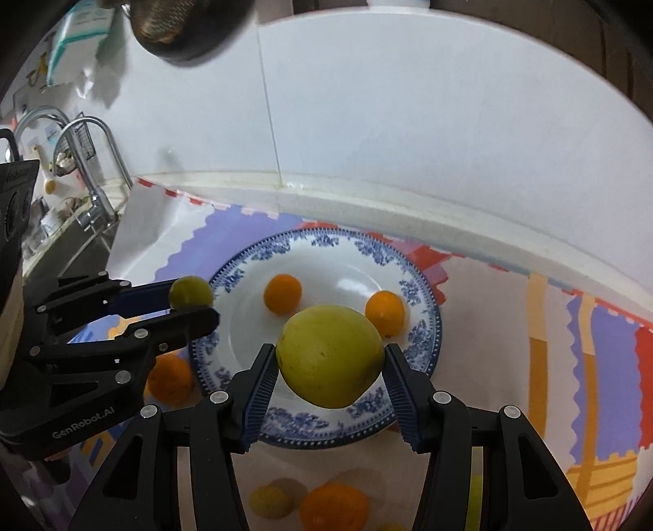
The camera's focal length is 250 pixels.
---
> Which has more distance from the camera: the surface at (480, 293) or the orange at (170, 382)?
The surface at (480, 293).
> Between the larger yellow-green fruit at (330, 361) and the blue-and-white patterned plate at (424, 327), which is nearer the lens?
The larger yellow-green fruit.
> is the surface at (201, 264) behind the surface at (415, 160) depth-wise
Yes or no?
Yes.
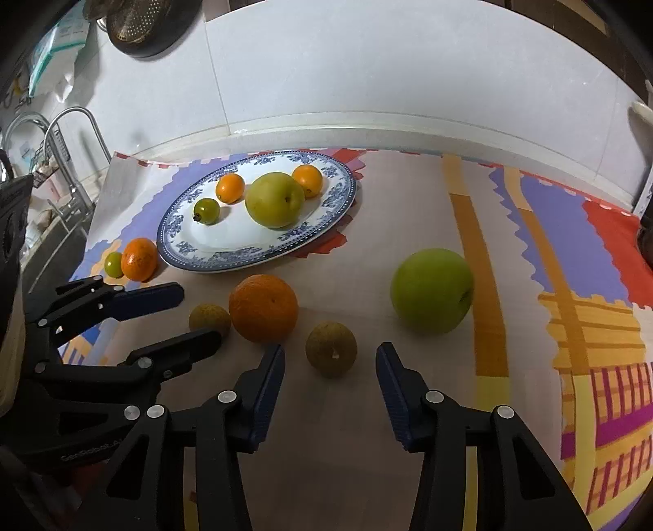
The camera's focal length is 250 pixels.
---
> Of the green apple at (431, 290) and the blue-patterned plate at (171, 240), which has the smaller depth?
The green apple.
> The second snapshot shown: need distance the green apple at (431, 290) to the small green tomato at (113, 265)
29.3cm.
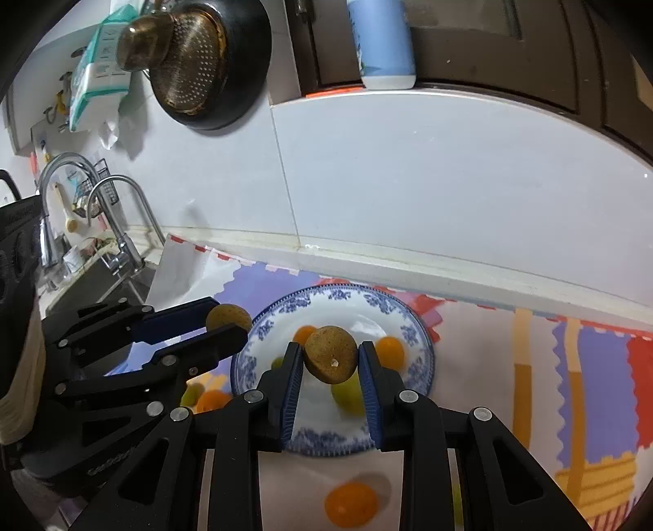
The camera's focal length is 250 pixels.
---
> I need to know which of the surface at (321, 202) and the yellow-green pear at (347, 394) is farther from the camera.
The surface at (321, 202).
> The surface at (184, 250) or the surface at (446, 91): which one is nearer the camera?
The surface at (446, 91).
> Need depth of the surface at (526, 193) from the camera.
18.6cm.
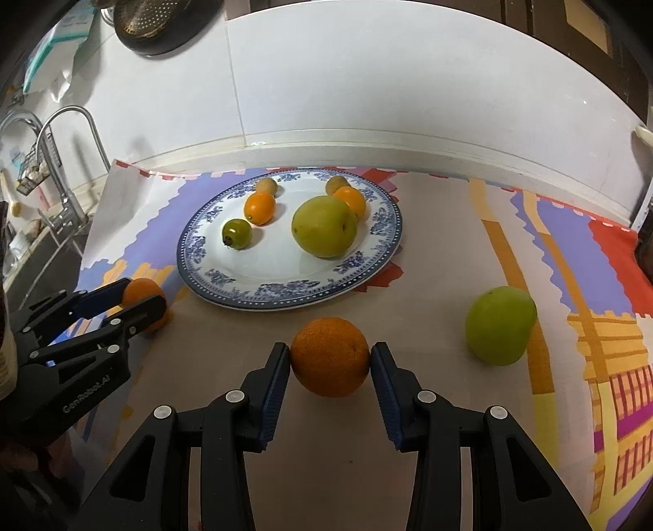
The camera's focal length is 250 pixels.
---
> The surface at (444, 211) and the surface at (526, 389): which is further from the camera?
The surface at (444, 211).
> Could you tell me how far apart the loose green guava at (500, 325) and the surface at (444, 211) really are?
16.8cm.
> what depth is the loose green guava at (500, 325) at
11.6cm.
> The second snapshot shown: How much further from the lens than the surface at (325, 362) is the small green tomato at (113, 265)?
7.3cm.
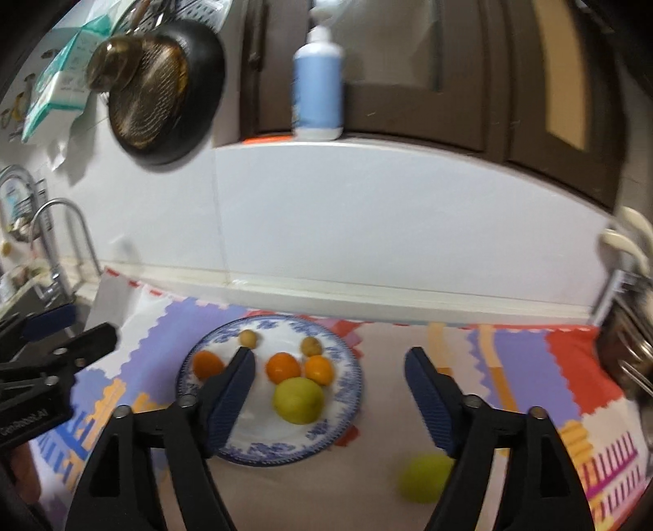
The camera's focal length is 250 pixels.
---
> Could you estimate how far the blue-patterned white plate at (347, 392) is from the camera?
25.6cm.
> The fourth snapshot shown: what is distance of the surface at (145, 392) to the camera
13.1cm.
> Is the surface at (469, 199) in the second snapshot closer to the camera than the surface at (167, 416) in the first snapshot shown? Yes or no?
No.
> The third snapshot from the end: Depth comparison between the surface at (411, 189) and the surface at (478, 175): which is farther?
The surface at (411, 189).
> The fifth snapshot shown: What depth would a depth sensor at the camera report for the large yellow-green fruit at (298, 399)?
21.3cm.
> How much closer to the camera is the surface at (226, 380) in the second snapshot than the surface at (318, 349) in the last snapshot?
16.4cm.
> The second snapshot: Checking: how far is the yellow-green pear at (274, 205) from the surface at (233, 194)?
8.9cm.
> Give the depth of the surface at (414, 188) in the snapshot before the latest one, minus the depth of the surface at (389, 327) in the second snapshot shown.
12.3cm.
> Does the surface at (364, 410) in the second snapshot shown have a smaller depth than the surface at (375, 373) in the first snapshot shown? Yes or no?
No.
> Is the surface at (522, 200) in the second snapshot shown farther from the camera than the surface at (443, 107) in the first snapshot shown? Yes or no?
Yes.
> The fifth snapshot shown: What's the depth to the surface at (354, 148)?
25.7cm.
